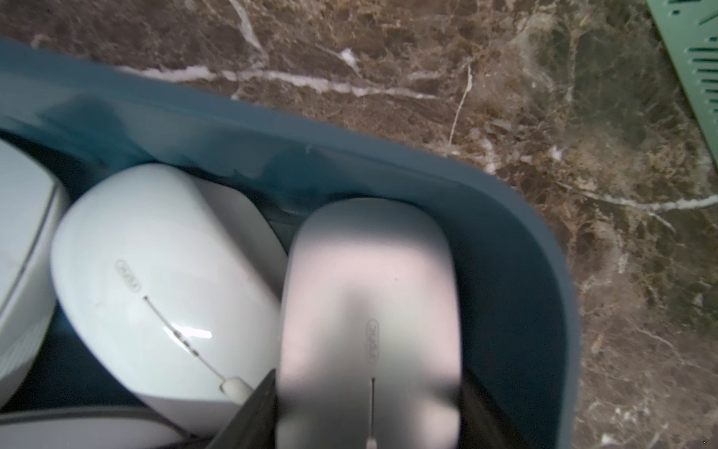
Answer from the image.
Can you see the table?
Yes.
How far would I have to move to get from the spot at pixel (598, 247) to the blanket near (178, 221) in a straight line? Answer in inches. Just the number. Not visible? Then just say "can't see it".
can't see it
